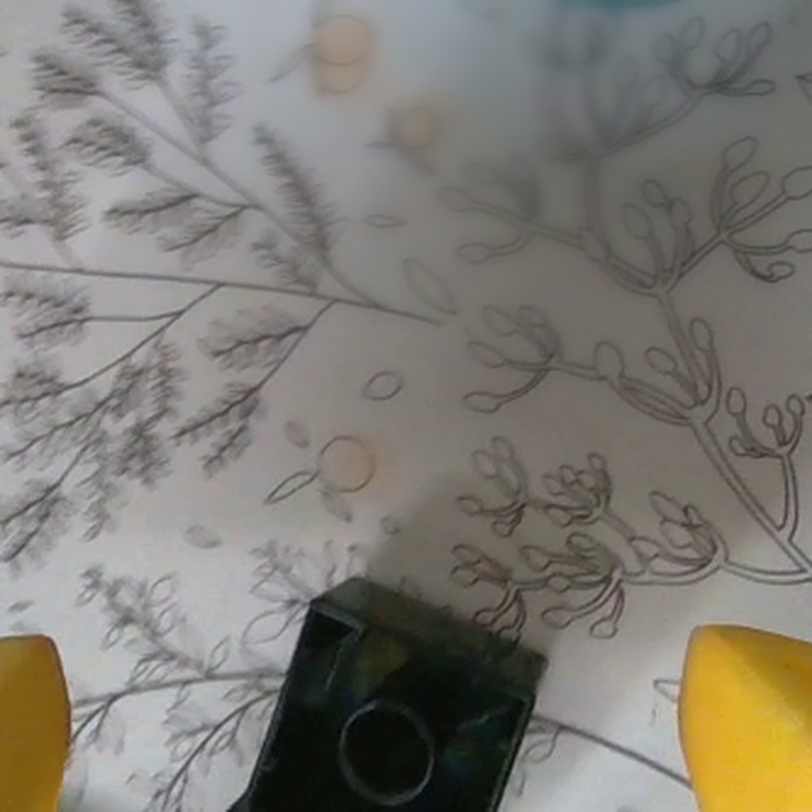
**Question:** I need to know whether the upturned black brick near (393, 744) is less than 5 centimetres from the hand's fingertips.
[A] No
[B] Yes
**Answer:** [B]

